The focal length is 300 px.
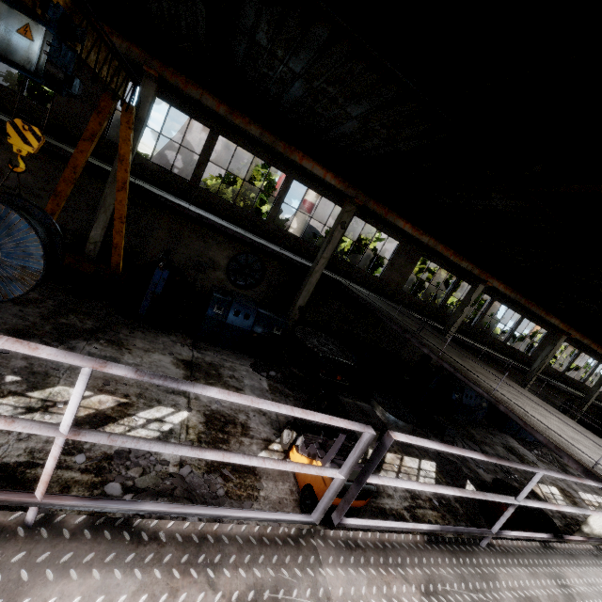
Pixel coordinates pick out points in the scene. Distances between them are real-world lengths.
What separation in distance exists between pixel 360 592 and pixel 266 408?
3.39ft

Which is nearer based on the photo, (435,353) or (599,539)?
(599,539)

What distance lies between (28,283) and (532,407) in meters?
12.4

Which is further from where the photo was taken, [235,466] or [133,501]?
[235,466]

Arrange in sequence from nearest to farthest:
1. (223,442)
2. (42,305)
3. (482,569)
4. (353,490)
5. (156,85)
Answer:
(353,490), (482,569), (223,442), (42,305), (156,85)

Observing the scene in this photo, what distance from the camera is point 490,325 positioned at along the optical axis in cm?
3438

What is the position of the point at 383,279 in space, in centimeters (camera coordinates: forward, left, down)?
(1950, -533, -137)

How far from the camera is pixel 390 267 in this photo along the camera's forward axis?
63.5ft

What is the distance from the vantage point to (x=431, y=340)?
10883 mm

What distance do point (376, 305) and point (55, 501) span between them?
12853 millimetres

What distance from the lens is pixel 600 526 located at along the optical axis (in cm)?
390

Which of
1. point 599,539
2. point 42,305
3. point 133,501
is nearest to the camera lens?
point 133,501

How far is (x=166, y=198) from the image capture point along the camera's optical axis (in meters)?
12.3

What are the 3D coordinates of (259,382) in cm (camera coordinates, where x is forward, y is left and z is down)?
(1074, 149, 290)

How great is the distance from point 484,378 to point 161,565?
9.83 meters

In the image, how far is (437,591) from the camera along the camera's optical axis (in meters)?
1.56

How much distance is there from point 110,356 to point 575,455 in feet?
35.3

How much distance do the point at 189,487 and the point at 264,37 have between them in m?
11.4

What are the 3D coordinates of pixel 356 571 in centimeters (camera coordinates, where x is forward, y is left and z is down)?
(144, -27, 130)

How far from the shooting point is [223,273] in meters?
16.5

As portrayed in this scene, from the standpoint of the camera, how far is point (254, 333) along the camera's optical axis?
12.1m

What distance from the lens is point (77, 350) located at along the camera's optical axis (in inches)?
310

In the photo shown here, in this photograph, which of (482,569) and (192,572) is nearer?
(192,572)
